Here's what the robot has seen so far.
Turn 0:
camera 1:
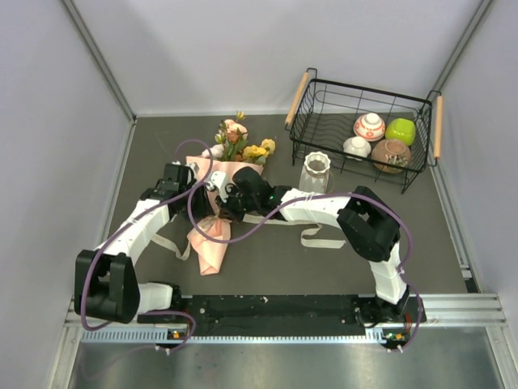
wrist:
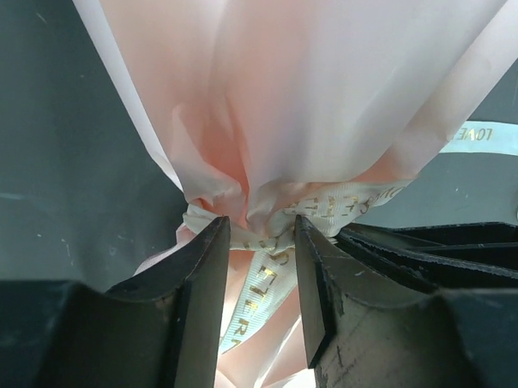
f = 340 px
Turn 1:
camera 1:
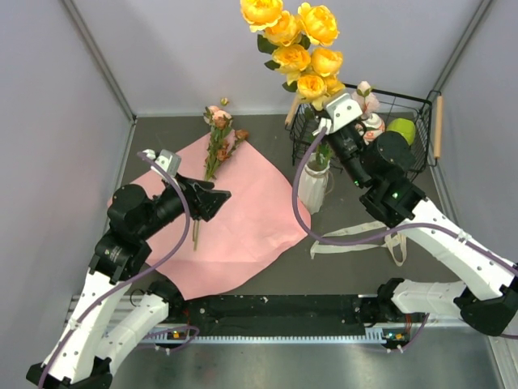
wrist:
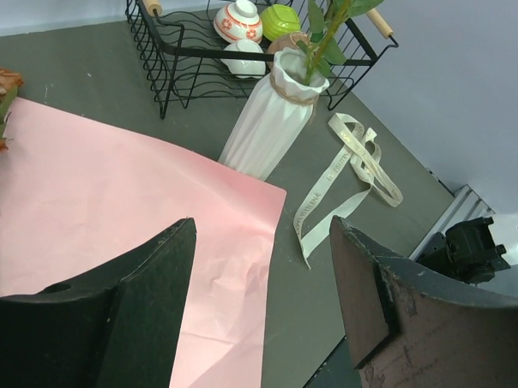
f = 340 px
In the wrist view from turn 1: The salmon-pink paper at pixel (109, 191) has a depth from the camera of 0.472 meters.
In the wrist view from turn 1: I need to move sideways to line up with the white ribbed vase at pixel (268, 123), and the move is 0.008 meters right.
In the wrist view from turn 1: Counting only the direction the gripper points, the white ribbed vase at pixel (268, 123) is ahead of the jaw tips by 0.239 meters.
